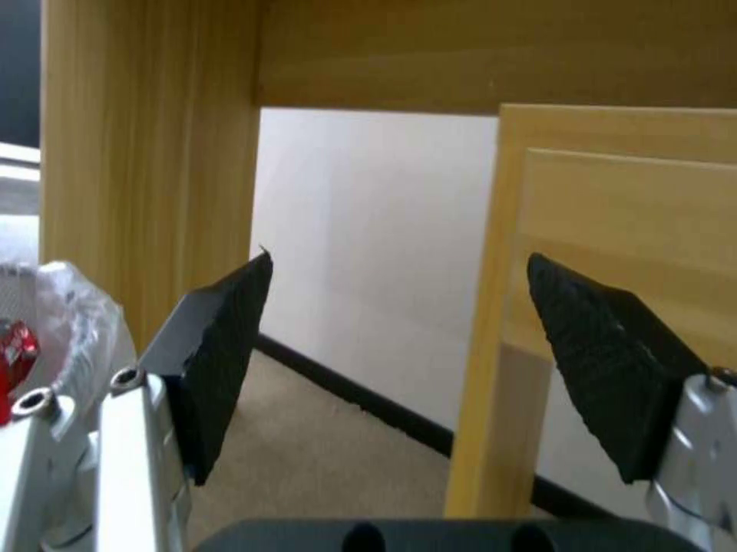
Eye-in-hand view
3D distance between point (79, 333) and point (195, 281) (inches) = 18.2
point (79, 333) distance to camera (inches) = 13.1
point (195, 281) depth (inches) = 30.8
